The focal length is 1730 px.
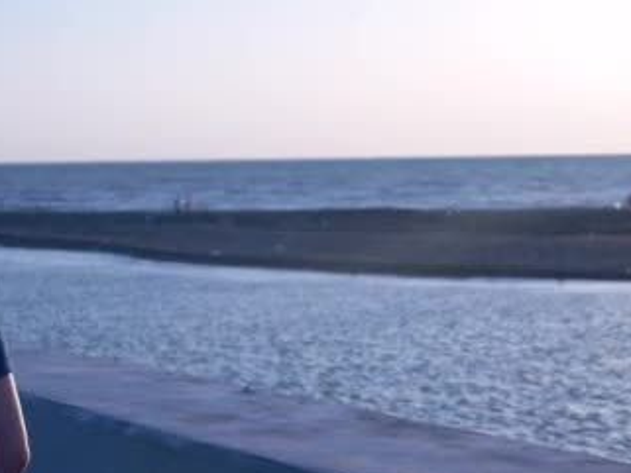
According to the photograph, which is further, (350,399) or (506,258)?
(506,258)

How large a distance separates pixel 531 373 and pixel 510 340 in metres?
2.96

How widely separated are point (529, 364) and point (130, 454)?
1174 centimetres

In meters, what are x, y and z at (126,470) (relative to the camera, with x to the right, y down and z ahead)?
(-0.50, 0.63, 4.60)

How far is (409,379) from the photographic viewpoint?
14.7 meters

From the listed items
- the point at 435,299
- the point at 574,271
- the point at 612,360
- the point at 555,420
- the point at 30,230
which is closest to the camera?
the point at 555,420

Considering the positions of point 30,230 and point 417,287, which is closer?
point 417,287

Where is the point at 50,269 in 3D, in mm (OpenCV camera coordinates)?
(-4877, 613, 31644)

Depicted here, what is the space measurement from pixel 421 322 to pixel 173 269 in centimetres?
1208

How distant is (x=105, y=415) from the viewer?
477 centimetres

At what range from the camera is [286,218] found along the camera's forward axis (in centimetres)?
5572

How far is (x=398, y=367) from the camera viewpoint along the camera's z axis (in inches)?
614

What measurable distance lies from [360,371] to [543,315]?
22.0 ft

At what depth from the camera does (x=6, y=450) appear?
3.43m

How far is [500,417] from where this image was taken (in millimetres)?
12474

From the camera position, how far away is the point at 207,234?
44048 mm

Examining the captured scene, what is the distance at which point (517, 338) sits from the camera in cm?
1842

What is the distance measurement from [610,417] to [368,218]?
41.9 m

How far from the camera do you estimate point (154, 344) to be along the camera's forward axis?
17.9 metres

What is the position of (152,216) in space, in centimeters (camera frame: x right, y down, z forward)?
(-521, -63, 5521)

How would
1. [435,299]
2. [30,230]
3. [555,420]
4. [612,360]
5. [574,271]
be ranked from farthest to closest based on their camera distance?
[30,230] > [574,271] > [435,299] > [612,360] > [555,420]

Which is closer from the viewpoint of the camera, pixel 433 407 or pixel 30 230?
pixel 433 407

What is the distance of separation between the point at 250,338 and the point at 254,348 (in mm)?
986
